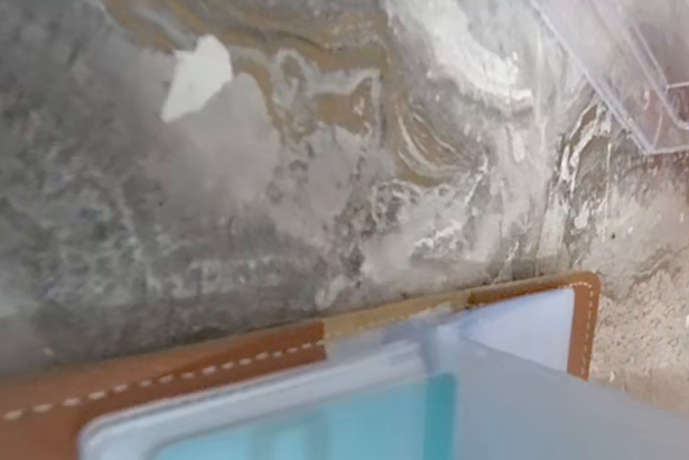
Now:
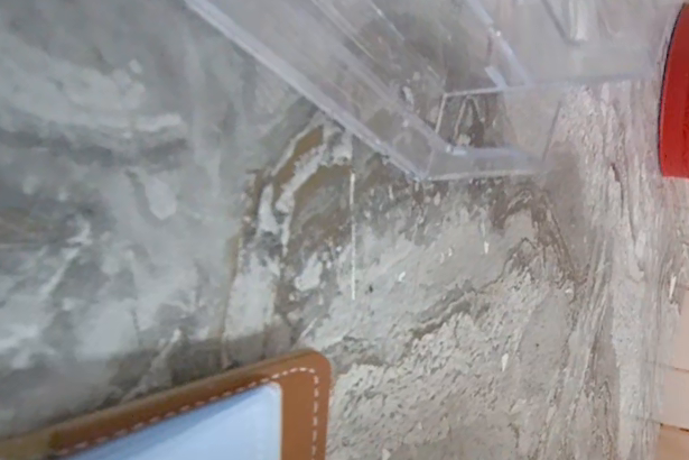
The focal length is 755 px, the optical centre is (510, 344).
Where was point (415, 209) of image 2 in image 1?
[642, 177]
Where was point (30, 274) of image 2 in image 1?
[462, 187]
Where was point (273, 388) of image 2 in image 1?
[570, 293]
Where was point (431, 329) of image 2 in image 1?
[645, 278]
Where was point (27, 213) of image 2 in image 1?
[464, 147]
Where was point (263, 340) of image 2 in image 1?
[556, 261]
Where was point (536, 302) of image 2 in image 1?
out of view
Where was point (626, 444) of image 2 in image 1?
out of view
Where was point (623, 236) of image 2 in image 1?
out of view
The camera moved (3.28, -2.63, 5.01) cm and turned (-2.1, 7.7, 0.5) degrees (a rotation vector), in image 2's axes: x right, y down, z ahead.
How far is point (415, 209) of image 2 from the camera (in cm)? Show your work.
Same point in image 1: (642, 177)
Lens distortion: small, but non-square pixels can throw off triangulation
Depth by eye ≈ 18.8 cm
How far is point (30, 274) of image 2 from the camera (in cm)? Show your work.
Same point in image 1: (462, 187)
Lens distortion: small, but non-square pixels can throw off triangulation
Depth by eye ≈ 9.9 cm
